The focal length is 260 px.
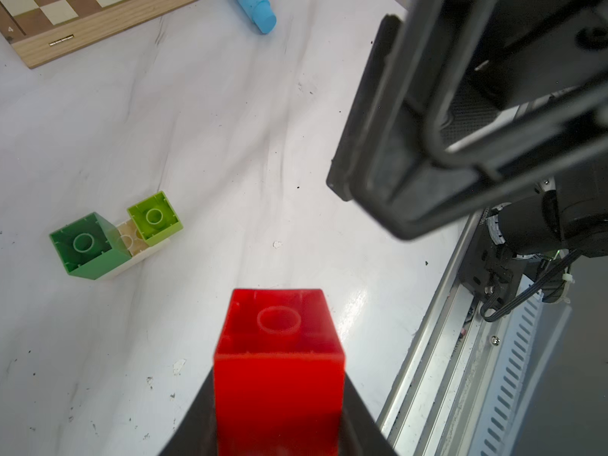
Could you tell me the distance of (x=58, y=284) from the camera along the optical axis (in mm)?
201

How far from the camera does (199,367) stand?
0.719ft

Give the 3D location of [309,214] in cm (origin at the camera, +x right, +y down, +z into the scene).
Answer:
(0.4, -1.4, 29.0)

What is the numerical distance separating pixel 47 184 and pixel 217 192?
0.155 metres

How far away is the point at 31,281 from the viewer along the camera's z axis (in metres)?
0.195

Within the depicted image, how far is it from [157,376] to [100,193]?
0.547 feet

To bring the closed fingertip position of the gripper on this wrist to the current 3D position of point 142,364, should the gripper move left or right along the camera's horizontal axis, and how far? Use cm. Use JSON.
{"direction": "left", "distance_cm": 12.8}

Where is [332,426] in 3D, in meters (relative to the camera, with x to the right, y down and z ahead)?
(0.007, 0.048, 0.068)

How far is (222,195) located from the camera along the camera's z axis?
0.265 metres

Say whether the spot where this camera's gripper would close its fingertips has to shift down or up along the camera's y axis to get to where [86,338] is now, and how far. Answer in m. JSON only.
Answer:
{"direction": "down", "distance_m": 0.038}

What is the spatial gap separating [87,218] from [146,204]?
0.139 feet

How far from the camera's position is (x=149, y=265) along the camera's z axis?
22.6 cm

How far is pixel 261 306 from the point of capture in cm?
7.8

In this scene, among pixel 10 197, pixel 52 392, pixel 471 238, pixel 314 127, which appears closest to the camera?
pixel 52 392

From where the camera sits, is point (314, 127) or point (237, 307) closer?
point (237, 307)

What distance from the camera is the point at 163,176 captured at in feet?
0.822

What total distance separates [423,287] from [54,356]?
1.185ft

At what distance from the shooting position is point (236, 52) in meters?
0.319

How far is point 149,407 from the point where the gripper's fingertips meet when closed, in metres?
0.182

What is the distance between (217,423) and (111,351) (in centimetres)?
20.2

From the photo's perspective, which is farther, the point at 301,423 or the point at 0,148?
the point at 0,148

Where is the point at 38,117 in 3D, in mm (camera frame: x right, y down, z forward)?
(-266, -103, 227)

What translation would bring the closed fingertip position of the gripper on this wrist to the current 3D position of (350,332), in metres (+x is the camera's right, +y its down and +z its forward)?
(0.056, 0.052, 0.175)

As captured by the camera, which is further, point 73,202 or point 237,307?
point 73,202

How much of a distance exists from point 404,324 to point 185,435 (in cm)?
27.6

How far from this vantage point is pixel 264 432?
6.7 centimetres

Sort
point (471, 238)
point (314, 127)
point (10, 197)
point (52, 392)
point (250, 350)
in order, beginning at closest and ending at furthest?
1. point (250, 350)
2. point (52, 392)
3. point (10, 197)
4. point (314, 127)
5. point (471, 238)
